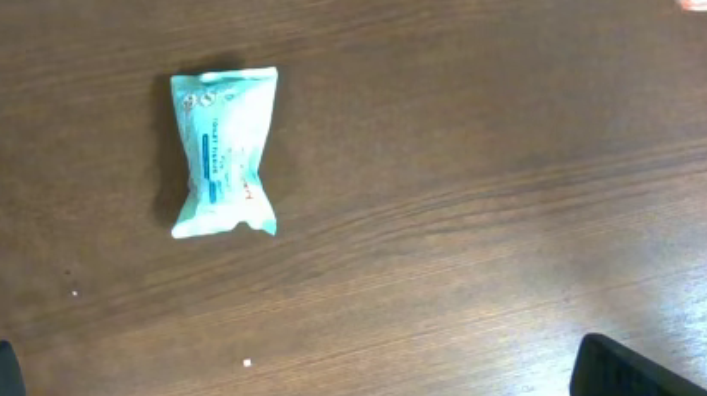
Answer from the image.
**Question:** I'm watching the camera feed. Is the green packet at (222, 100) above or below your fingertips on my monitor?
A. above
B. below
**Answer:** A

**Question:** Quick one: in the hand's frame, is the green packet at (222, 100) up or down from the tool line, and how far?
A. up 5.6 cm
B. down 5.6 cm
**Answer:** B

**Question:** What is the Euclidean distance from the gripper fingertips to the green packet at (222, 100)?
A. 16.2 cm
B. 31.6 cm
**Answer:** B

